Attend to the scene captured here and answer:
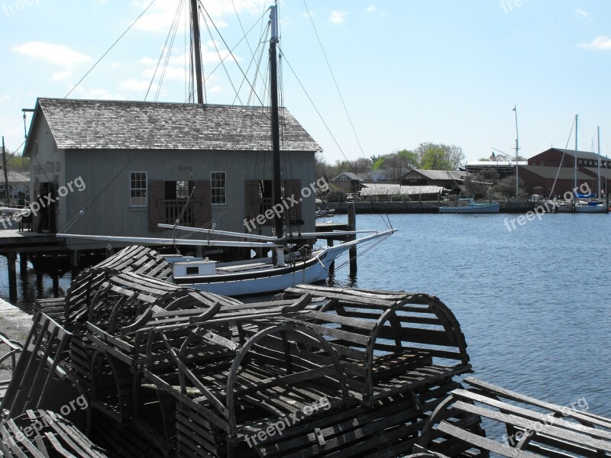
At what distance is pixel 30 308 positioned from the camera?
2697 cm

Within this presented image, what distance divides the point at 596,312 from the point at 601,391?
37.3ft

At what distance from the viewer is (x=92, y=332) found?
36.9 feet

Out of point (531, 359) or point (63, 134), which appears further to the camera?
point (63, 134)

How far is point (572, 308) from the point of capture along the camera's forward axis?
28.1 m

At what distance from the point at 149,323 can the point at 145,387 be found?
0.87 m

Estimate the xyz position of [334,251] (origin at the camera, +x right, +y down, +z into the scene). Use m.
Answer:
(1.33, 1.05, 31.47)

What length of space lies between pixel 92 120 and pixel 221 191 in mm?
6770

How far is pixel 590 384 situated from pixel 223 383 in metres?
12.2

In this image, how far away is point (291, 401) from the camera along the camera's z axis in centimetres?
792

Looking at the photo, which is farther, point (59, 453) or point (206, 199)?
point (206, 199)

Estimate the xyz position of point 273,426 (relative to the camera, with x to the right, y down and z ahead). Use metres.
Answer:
(-0.35, 2.16, 7.40)

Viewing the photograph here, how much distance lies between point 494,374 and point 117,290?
10.9 metres

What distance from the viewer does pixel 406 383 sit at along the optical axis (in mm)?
8562

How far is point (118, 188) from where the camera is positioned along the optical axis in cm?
3048

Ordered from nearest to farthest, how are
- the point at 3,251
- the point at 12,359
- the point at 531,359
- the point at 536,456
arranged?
the point at 536,456, the point at 12,359, the point at 531,359, the point at 3,251

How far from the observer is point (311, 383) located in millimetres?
8625

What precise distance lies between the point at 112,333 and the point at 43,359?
40.0 inches

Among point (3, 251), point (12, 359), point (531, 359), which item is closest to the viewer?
point (12, 359)

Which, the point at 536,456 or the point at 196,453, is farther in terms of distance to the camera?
the point at 196,453

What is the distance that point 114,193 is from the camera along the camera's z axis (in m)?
30.4

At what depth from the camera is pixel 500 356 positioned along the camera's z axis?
19.8 m

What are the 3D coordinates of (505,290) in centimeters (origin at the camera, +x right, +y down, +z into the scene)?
(978, 301, 3319)
